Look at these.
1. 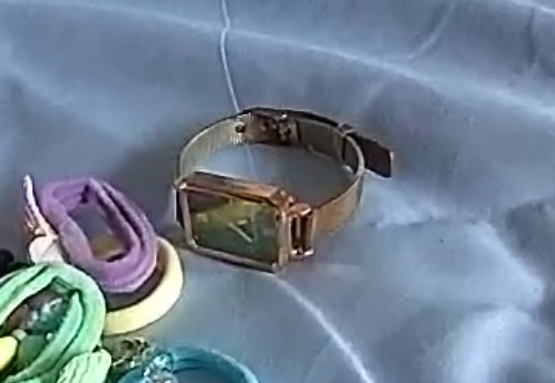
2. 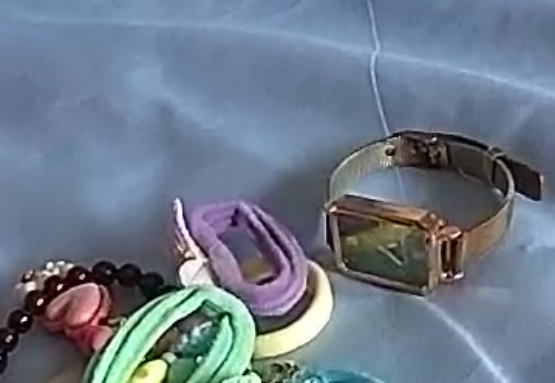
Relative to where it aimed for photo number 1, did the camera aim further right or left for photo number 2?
left

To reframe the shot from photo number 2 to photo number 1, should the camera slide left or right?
right

